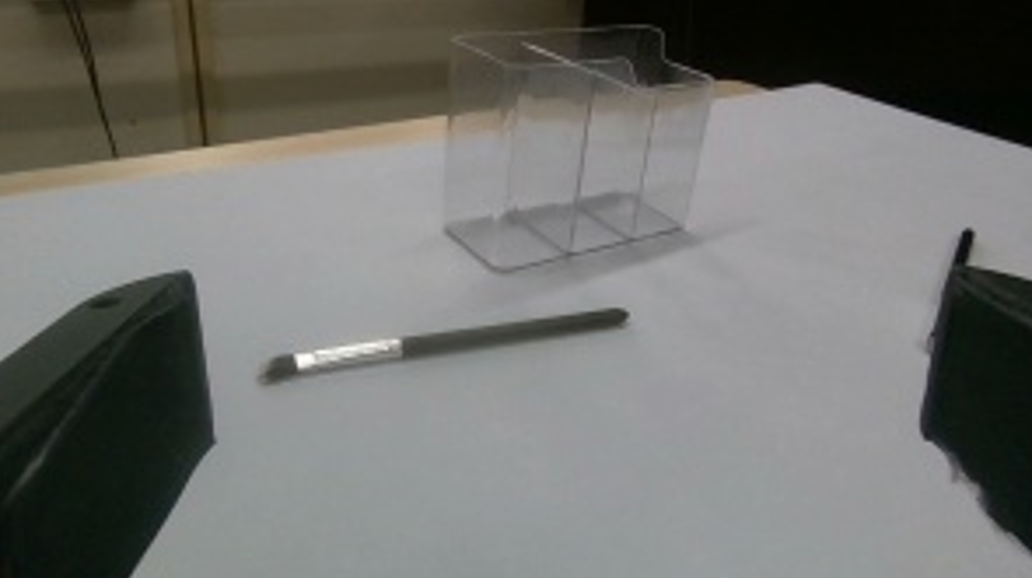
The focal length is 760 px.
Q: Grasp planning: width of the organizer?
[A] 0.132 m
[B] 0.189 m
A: [A]
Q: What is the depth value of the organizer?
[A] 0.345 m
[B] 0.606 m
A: [A]
